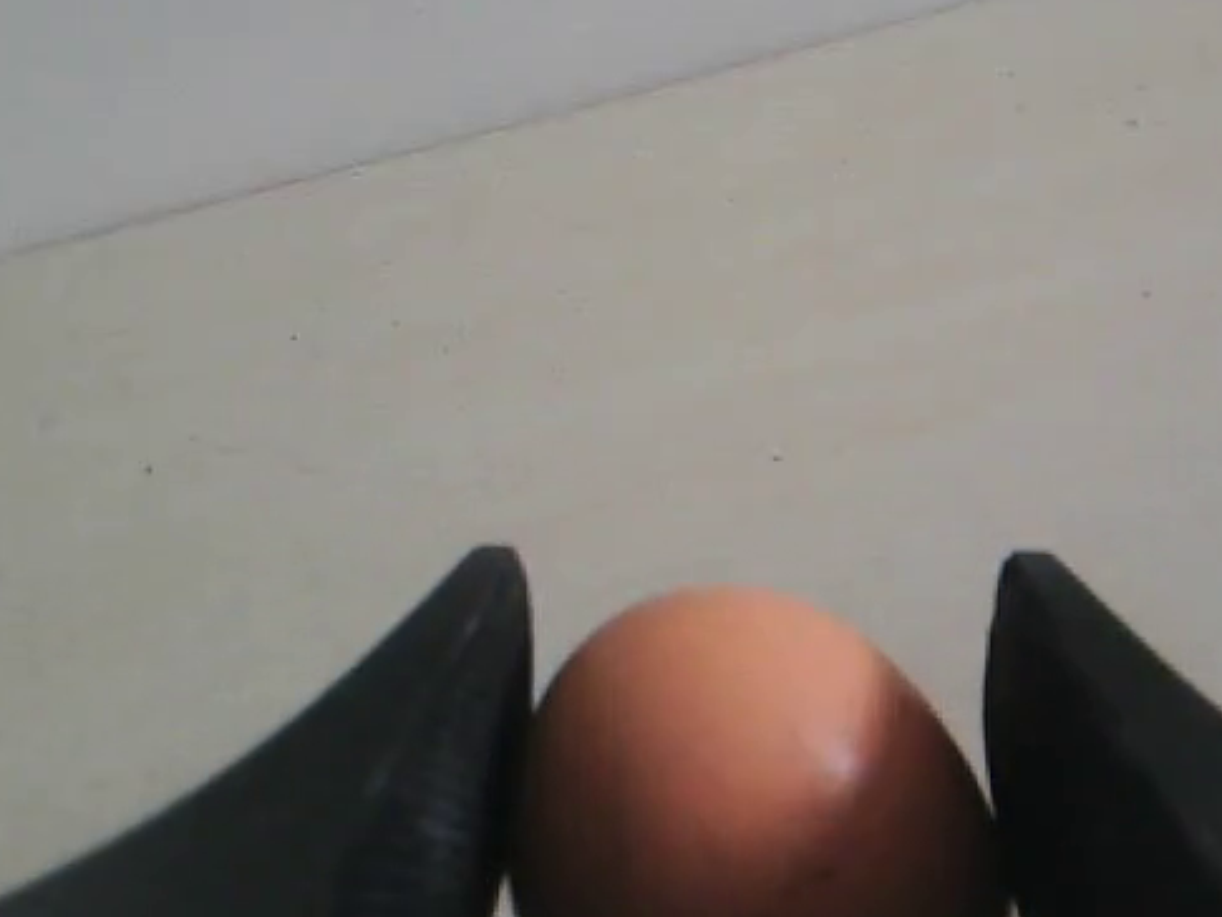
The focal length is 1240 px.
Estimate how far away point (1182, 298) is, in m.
0.361
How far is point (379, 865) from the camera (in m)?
0.076
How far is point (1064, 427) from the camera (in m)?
0.341
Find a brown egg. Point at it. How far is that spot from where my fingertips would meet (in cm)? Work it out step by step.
Where the fingertips would meet: at (764, 636), depth ≈ 12.0 cm
Brown egg: at (749, 794), depth ≈ 8.8 cm
Forward = object depth - fingertip depth = 8.8 - 12.0 = -3.2 cm
Right of the fingertips ≈ -0.1 cm
Down from the fingertips ≈ 0.3 cm
Distance = sqrt(forward^2 + right^2 + down^2) = sqrt((-3.2)^2 + (-0.1)^2 + 0.3^2) = 3.2 cm
